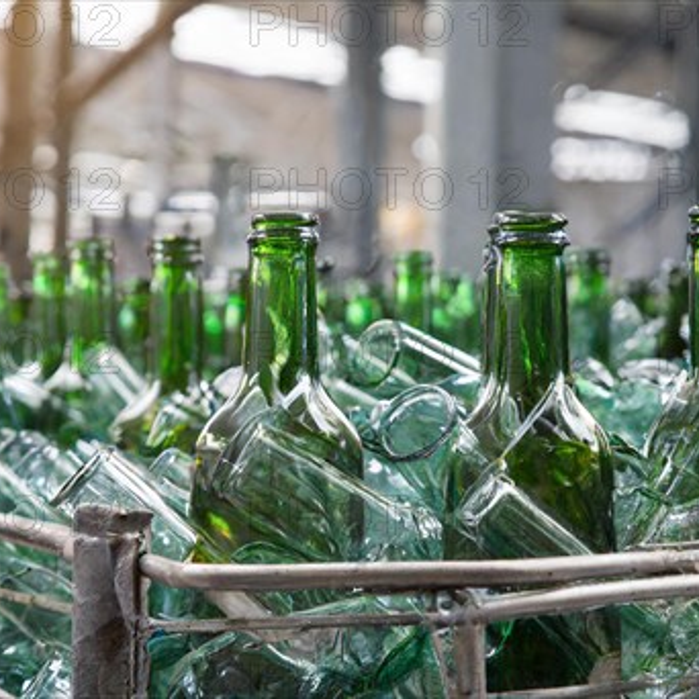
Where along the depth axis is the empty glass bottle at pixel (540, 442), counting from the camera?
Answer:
1031 mm
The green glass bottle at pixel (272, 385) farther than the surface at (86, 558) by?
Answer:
169 mm
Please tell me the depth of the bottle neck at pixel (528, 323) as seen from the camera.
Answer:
1035 mm
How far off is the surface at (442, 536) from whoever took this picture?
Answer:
1033 mm
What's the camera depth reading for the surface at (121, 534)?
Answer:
908 mm
